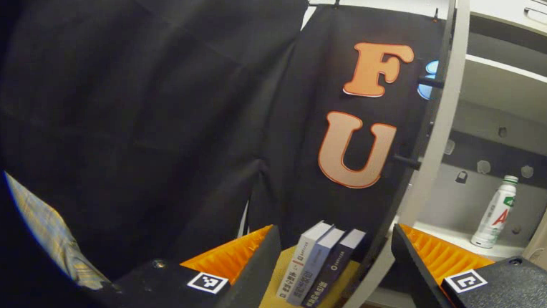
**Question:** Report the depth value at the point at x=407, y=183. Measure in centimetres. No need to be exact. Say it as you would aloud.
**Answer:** Thirty-five centimetres.

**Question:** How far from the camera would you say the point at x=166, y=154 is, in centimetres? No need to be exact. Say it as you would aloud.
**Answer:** Sixty-two centimetres.

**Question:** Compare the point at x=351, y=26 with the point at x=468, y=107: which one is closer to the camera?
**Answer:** The point at x=468, y=107.

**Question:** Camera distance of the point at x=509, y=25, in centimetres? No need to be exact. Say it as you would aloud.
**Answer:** Twenty-two centimetres.

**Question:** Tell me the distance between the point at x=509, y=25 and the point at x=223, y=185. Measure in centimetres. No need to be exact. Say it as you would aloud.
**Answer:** One hundred six centimetres.

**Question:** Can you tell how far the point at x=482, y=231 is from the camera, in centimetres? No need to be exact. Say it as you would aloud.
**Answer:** Thirty-one centimetres.

